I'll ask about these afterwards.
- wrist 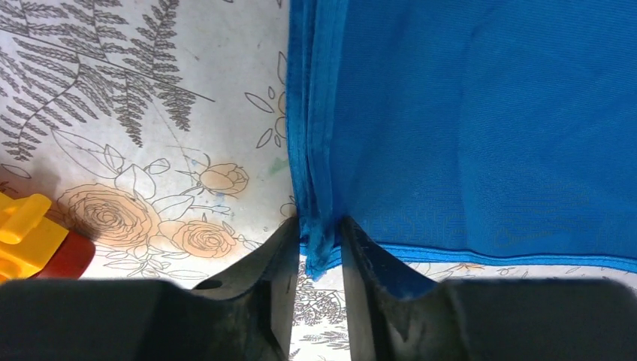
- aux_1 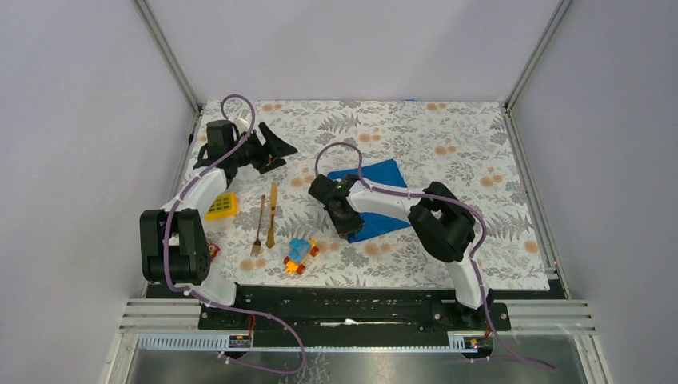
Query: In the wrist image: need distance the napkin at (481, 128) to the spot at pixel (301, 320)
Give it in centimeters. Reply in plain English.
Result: I get 16 centimeters.
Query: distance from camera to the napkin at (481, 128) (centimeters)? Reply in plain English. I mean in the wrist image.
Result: About 12 centimeters.
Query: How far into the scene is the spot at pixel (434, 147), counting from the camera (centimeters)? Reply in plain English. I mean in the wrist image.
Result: Roughly 13 centimeters.
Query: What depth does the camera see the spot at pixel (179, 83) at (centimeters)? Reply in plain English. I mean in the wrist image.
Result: About 10 centimeters.
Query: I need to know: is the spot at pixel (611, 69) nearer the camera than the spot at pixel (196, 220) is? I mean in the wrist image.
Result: yes
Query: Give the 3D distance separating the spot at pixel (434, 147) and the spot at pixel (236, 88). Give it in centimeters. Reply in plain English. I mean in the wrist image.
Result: Looks like 8 centimeters.
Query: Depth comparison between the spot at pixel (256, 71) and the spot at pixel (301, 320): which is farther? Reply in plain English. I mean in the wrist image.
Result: The spot at pixel (301, 320) is further away.
